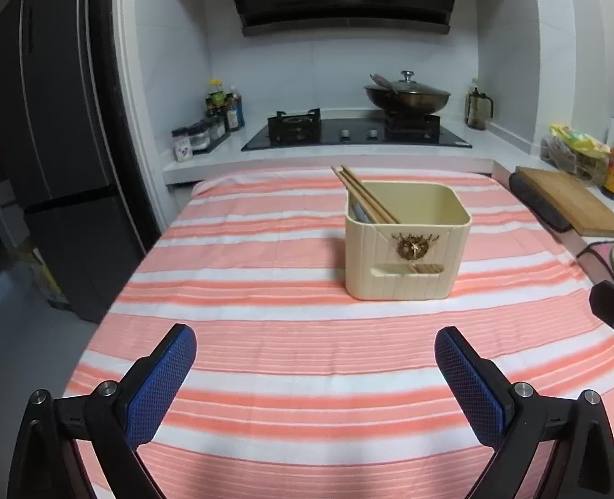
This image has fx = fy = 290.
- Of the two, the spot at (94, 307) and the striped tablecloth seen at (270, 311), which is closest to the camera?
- The striped tablecloth seen at (270, 311)
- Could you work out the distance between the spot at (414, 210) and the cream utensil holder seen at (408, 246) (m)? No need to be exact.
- 0.13 m
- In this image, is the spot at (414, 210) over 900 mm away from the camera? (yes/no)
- No
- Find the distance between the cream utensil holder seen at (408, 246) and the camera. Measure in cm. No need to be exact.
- 32 cm
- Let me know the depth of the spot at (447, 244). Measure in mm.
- 315 mm
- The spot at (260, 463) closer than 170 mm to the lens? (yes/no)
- No
